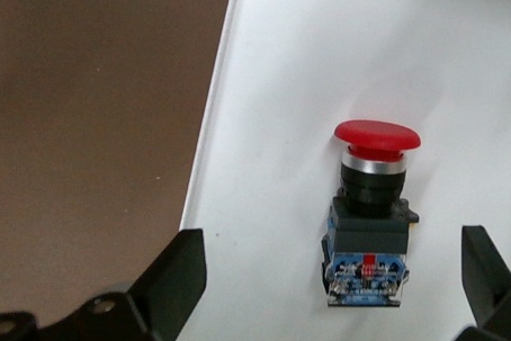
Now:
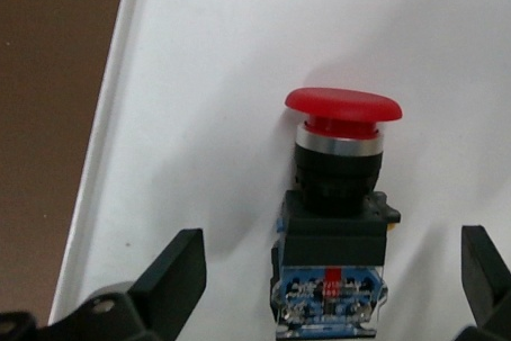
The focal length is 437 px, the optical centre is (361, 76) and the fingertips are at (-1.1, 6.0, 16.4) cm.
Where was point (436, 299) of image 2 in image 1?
[448, 279]
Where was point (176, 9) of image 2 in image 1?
[253, 62]
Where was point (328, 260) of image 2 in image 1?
[366, 249]
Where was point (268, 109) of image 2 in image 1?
[320, 135]
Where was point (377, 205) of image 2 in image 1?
[401, 209]
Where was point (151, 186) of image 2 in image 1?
[234, 192]
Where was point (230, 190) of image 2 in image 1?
[291, 195]
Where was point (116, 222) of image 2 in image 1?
[209, 218]
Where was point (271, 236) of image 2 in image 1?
[322, 230]
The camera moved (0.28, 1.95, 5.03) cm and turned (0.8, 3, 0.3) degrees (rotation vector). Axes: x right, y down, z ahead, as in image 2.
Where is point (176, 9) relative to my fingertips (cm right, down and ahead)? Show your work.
In image 1: (253, 62)
Lens distortion: small
With the camera's turn undone = (253, 62) rotated by (-0.8, -3, -0.3) degrees = (228, 69)
Shift in y = 69 - 9 = 60 px
Pixels from centre = 69 - 76 = -7 px
Depth = (focal length * move down - pixels from centre * move ahead) / shift = (437 * 1.95 - (-7) * 5.03) / 60 = (852.15 - (-35.21)) / 60 = 887.36 / 60 = 14.8 cm
Right of the camera = (x - centre x) * depth / focal length = (176 - 361) * 14.8 / 437 = -6.3 cm
Down from the camera = (y - centre y) * depth / focal length = (9 - 76) * 14.8 / 437 = -2.3 cm
Offset = (right, down, depth) - fingertips = (-6.3, -2.3, 14.8) - (-1.1, 6.0, 16.4) = (-5.2, -8.3, -1.6) cm
Would closing now pinch that exact spot? no
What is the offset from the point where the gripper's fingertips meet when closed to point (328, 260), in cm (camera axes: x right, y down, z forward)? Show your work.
In image 1: (366, 249)
Lens distortion: small
With the camera's turn undone = (366, 249) rotated by (-0.8, -3, -0.3) degrees = (344, 256)
Shift in x = 344 - 328 = 16 px
Pixels from centre = 344 - 361 = -17 px
Depth = (focal length * move right - pixels from centre * move ahead) / shift = (437 * 0.28 - (-17) * 5.03) / 16 = (122.36 - (-85.51)) / 16 = 207.87 / 16 = 13.0 cm
Right of the camera = (x - centre x) * depth / focal length = (328 - 361) * 13.0 / 437 = -1.0 cm
Down from the camera = (y - centre y) * depth / focal length = (260 - 76) * 13.0 / 437 = 5.5 cm
Offset = (right, down, depth) - fingertips = (-1.0, 5.5, 13.0) - (-1.1, 6.0, 16.4) = (0.1, -0.5, -3.4) cm
Would closing now pinch that exact spot? maybe
